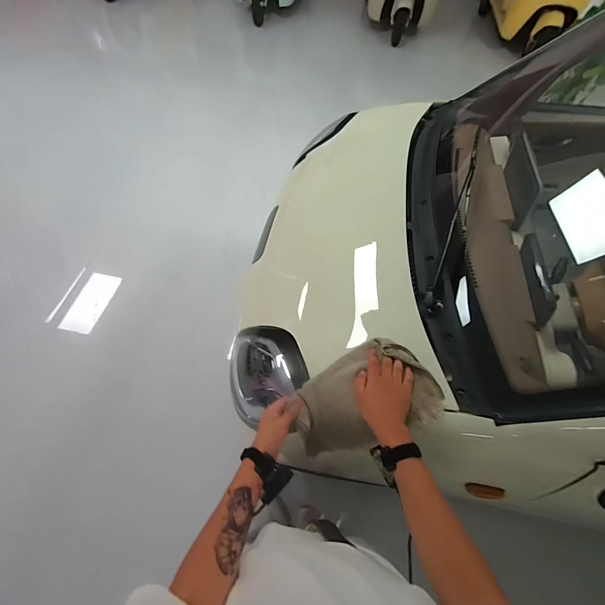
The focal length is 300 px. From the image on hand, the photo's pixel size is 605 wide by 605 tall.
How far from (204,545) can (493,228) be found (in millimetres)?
949

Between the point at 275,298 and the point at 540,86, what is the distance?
127.6 centimetres

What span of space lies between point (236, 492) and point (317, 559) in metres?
0.184

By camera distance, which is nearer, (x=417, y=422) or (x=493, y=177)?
(x=417, y=422)

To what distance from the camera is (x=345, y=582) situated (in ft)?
0.985

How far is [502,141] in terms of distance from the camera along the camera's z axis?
3.706 feet

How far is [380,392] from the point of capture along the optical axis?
57.2cm

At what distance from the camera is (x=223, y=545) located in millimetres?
425

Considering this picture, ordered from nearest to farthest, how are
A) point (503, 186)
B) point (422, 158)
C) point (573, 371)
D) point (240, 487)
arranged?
point (240, 487)
point (573, 371)
point (503, 186)
point (422, 158)

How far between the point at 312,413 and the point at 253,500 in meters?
0.183

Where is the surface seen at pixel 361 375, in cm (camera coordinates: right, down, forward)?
(12.0, 14.9, 62.1)

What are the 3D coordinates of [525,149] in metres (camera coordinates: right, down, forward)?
(0.633, -0.435, 0.860)

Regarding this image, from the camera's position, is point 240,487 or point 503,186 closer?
point 240,487

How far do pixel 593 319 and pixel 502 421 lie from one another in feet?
1.435

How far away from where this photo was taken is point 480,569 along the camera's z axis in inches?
14.97

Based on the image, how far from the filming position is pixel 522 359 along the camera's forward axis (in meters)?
0.574

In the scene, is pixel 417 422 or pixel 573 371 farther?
pixel 573 371

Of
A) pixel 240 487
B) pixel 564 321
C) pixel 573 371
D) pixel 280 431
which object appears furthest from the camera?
pixel 564 321

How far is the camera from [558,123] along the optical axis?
1.270m

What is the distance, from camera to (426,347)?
2.085 feet

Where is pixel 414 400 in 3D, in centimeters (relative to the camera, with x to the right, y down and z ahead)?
(21.7, 19.0, 58.7)

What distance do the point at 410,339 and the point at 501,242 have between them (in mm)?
417

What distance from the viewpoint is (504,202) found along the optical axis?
34.50 inches
